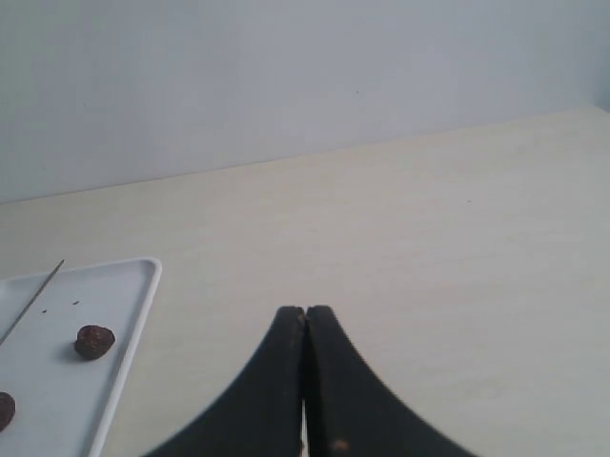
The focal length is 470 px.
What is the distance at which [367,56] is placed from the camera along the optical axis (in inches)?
24.11

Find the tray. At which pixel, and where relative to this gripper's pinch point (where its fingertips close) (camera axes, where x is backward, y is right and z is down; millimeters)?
(125, 287), offset (-349, -176, 46)

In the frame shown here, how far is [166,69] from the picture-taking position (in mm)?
608

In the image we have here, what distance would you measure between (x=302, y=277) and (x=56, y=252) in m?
0.305

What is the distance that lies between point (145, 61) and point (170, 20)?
63 mm

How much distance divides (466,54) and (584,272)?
0.342 metres

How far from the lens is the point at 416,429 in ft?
0.222

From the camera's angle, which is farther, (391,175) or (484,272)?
(391,175)

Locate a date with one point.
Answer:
[93,341]

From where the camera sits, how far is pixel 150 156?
676 mm

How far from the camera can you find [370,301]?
0.400 meters

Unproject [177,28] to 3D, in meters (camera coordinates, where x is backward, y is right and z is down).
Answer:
(-0.580, -0.154, -0.222)

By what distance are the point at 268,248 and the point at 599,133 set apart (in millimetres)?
450

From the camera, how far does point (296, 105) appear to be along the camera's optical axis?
0.644m

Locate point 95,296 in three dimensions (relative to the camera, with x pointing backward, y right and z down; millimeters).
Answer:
(-463, -203, 86)

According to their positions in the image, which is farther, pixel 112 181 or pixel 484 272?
pixel 112 181

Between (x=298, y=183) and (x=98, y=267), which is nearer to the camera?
(x=98, y=267)

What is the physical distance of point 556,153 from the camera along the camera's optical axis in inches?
22.65

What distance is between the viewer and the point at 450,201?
518 mm
